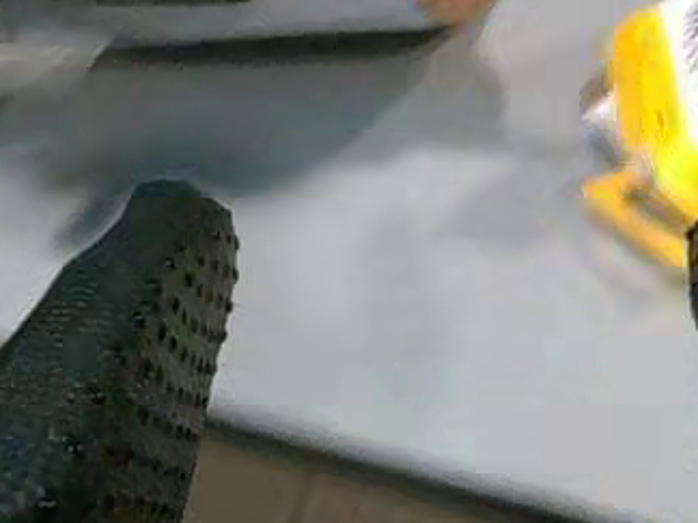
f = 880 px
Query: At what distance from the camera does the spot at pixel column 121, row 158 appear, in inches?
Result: It's 10.5 inches away.
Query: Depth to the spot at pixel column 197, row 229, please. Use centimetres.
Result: That's 9.1 centimetres.
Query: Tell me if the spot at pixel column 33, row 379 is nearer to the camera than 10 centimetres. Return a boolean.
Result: true
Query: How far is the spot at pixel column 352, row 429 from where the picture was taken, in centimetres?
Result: Roughly 19.7 centimetres from the viewpoint.
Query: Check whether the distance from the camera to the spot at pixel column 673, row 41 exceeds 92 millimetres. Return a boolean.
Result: true
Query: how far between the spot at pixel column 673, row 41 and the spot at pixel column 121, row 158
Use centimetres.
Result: 16.4 centimetres or so.
